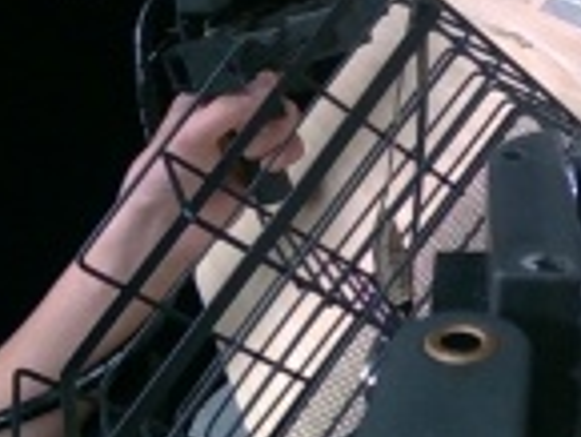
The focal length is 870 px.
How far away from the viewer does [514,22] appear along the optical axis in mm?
483

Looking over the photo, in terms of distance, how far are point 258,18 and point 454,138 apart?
0.150m

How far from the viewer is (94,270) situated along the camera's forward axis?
0.505 metres

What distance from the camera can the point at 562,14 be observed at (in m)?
0.445

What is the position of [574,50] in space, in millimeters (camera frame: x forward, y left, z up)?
(422, -144, 85)

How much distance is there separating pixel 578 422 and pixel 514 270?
16 mm

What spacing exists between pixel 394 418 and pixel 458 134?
42.1 centimetres

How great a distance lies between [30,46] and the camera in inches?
46.34

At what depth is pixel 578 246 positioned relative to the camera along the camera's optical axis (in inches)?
3.17

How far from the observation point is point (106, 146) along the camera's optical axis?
4.141 ft

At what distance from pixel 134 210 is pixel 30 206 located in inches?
31.09

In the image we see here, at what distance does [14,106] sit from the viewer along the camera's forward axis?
3.965ft

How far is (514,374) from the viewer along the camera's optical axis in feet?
0.218

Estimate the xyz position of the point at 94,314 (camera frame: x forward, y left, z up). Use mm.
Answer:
(545, 109, -54)

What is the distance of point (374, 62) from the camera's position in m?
0.609

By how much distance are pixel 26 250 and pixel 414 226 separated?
0.947 meters

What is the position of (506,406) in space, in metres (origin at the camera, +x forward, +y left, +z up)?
(0.064, -0.016, -0.014)

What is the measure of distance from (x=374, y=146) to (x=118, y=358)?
0.645 feet
